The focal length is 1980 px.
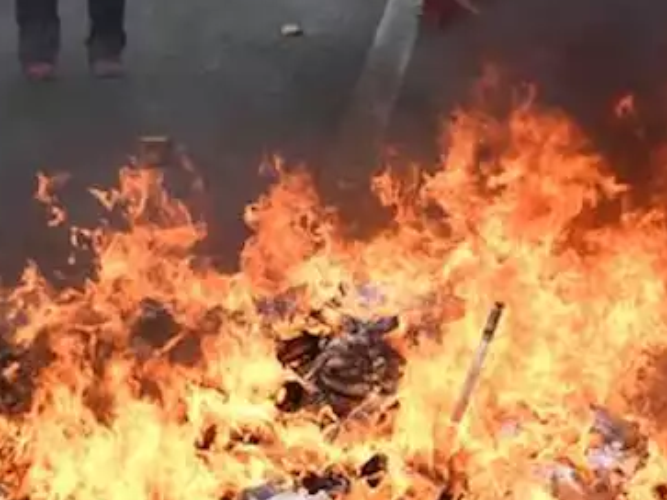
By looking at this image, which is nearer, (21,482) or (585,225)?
(21,482)

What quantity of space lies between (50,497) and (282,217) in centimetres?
173

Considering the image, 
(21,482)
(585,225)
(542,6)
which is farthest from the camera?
(542,6)

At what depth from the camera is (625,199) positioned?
5.77 meters

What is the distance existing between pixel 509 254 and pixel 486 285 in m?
0.18

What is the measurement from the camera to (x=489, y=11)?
7677 millimetres

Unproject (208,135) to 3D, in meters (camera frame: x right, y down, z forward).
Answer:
(-0.46, -0.43, 7.45)

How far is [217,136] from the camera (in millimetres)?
7413

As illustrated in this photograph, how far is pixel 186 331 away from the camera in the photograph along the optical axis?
15.9 ft

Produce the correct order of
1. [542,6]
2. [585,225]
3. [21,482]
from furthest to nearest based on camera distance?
[542,6]
[585,225]
[21,482]

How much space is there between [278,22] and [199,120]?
7.30ft

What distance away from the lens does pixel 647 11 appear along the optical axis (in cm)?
700

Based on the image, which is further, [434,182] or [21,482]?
[434,182]

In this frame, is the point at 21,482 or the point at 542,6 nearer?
the point at 21,482

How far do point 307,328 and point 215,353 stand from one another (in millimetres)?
284

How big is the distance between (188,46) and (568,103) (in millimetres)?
3138

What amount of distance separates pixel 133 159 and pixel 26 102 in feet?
3.84

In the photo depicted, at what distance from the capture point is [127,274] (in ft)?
16.8

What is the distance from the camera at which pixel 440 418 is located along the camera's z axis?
4324 millimetres

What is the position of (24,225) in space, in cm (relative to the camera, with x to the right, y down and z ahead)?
(-94, -8, 627)

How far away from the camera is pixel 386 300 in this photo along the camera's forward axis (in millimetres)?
4967

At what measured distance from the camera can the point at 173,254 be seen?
18.6 ft

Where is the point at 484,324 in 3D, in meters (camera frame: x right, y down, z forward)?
(0.35, 0.17, 4.60)
